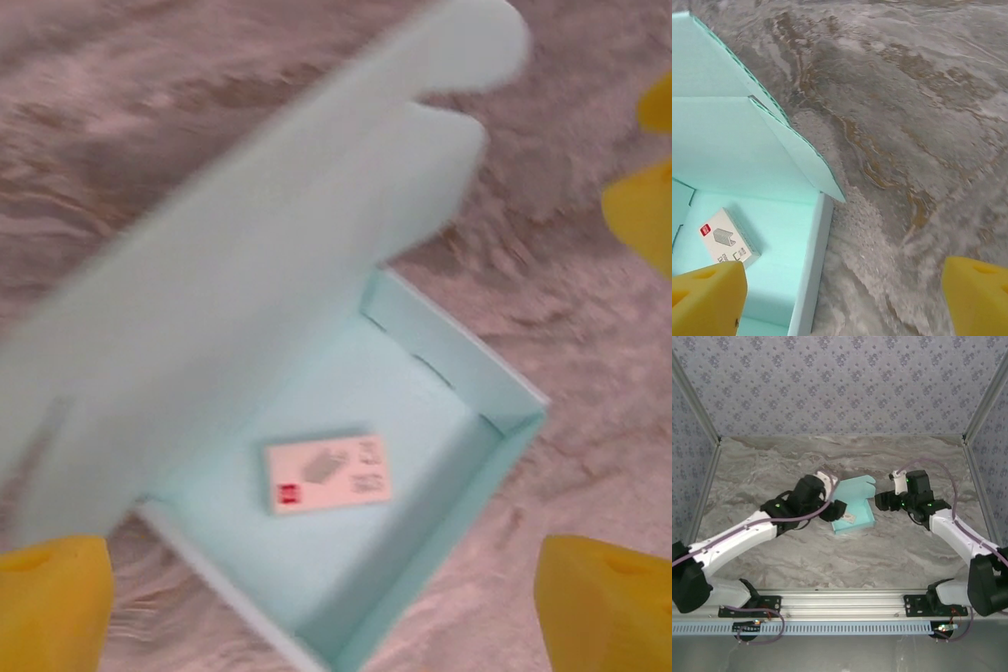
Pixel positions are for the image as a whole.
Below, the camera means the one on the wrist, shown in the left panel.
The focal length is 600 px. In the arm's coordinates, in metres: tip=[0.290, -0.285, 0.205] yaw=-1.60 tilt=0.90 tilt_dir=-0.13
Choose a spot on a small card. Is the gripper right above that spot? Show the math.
Small card: pixel (325, 475)
Spot straight below the gripper: (269, 610)
Offset right in the picture ≈ 0.022 m
Offset up in the picture ≈ 0.056 m
Picture right, in the arm's axes = (cos(yaw), sin(yaw)) = (cos(-1.60), sin(-1.60)) = (-0.029, -1.000)
Picture up, in the arm's axes = (-sin(yaw), cos(yaw)) = (1.000, -0.029)
Move = offset right · picture right + offset up · picture up = 0.022 · (-0.029, -1.000) + 0.056 · (1.000, -0.029) = (0.055, -0.024) m
Goal = tip + move = (0.290, -0.285) + (0.055, -0.024) = (0.345, -0.309) m
Distance to move = √(0.055² + (-0.024)²) = 0.060 m
Lined up (within 0.02 m)? 0.060 ≥ 0.02, so no
